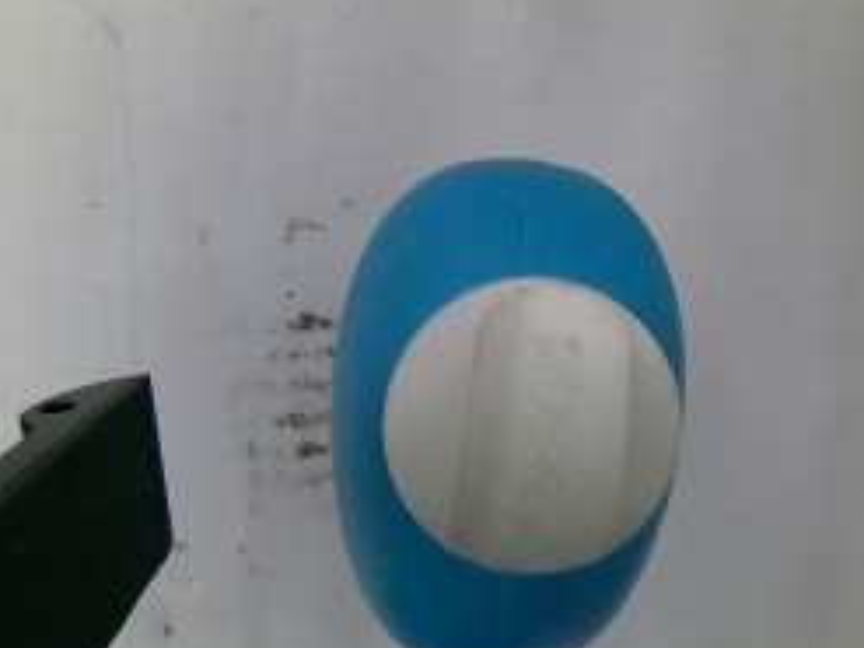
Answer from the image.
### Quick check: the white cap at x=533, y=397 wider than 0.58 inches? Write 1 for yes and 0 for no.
1

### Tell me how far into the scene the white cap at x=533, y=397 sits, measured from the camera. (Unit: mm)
74

